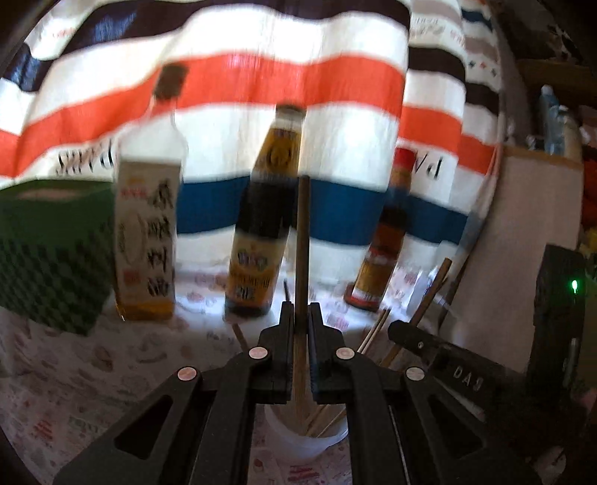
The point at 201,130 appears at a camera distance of 7.6 inches.
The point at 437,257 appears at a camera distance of 13.7 inches.
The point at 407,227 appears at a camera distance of 12.4 inches.
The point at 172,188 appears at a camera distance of 6.8 inches.
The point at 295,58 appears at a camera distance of 7.6 inches.
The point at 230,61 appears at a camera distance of 6.6 inches.
